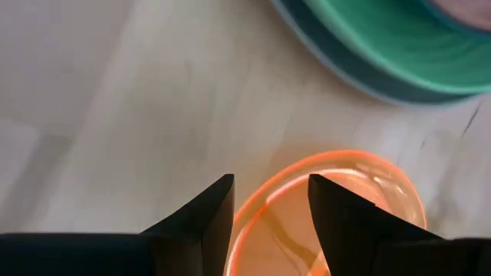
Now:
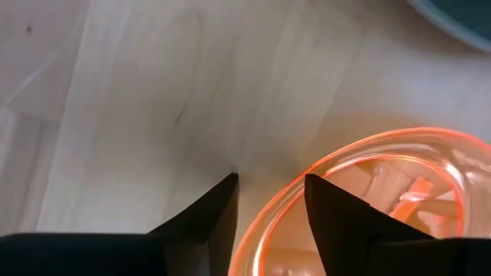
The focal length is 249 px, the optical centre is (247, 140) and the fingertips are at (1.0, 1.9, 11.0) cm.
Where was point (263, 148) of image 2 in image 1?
[236, 167]
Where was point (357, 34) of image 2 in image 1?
[299, 84]
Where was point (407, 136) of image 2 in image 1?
[339, 158]
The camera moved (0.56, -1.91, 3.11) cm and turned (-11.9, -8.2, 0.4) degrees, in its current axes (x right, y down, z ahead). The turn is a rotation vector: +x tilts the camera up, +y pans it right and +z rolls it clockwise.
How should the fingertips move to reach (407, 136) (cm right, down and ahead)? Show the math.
In image 1: (339, 158)
Lens distortion: small
Corrected for the turn = (339, 158) rotated by (11.9, 8.2, -0.4) degrees = (383, 105)
Disparity in y = 105 − 136 = -31 px
Pixels from centre = 105 − 140 = -35 px
Depth = (focal length × move down − pixels from centre × move ahead) / disparity = (249 × (-1.91) − (-35) × 3.11) / (-31) = (-475.59 − (-108.85)) / (-31) = -366.74 / (-31) = 11.8 cm
Right of the camera = (x − centre x) × depth / focal length = (407 − 247) × 11.8 / 249 = 7.6 cm
Down from the camera = (y − centre y) × depth / focal length = (136 − 140) × 11.8 / 249 = -0.2 cm
Offset = (right, down, depth) − fingertips = (7.6, -0.2, 11.8) − (1.0, 1.9, 11.0) = (6.6, -2.1, 0.8) cm
Would closing now pinch that exact spot? no
